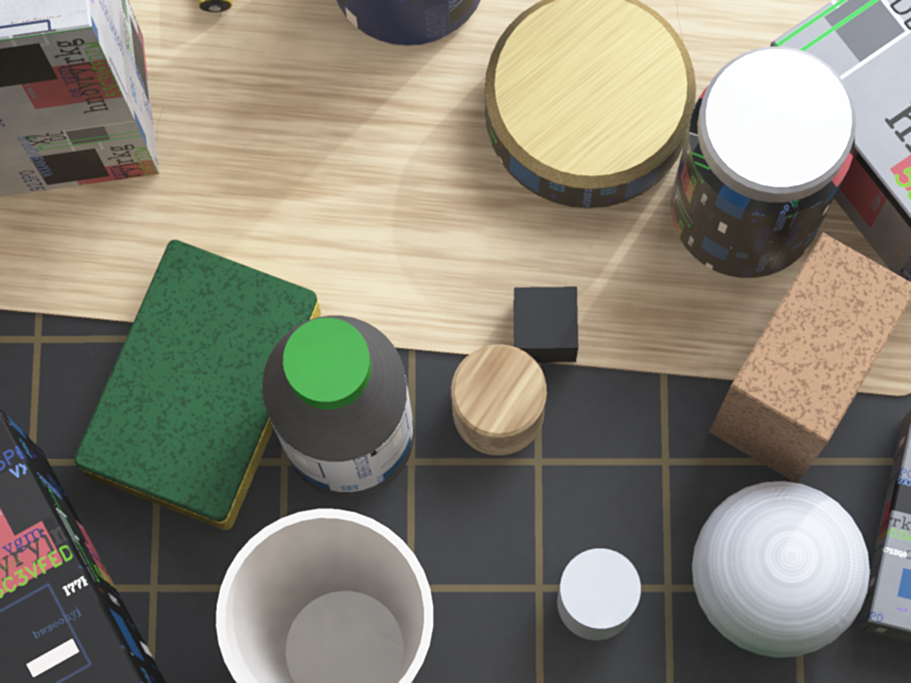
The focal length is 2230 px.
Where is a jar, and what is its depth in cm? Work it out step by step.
Pixel: (762, 161)
Edges: (686, 136), (838, 187)
Apparent size = sqrt((838 - 686)^2 + (187 - 136)^2) = 160 px
Physical size: about 5.9 cm
Depth = focal length * physical size / apparent size = 2230 * 5.9 / 160 = 82.2 cm
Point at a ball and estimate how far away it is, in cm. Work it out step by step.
Pixel: (780, 569)
Edges: (718, 506), (843, 631)
Apparent size = sqrt((843 - 718)^2 + (631 - 506)^2) = 177 px
Physical size: about 6.5 cm
Depth = focal length * physical size / apparent size = 2230 * 6.5 / 177 = 81.9 cm
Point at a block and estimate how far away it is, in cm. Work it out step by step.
Pixel: (546, 323)
Edges: (545, 287), (545, 362)
Apparent size = 362 - 287 = 75 px
Physical size: about 3.1 cm
Depth = focal length * physical size / apparent size = 2230 * 3.1 / 75 = 92.2 cm
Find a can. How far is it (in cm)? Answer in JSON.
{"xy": [589, 100], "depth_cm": 89.4}
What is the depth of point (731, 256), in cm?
88.0
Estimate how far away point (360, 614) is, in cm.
87.9
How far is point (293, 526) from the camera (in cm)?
78.0
